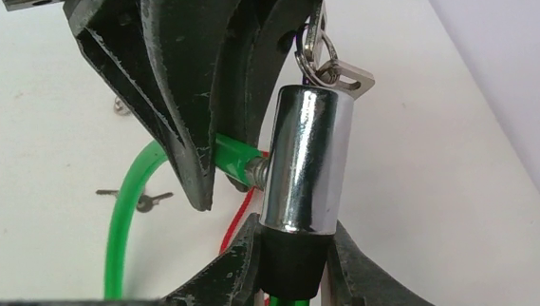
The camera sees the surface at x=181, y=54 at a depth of 10 centimeters.
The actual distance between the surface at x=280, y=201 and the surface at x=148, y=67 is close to 7 centimeters.
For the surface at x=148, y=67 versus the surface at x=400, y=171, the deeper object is the surface at x=400, y=171.
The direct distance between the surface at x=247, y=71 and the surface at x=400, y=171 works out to 37 centimeters.
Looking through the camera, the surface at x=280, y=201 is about 11 centimeters away.
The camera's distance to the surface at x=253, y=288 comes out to 9 centimeters.
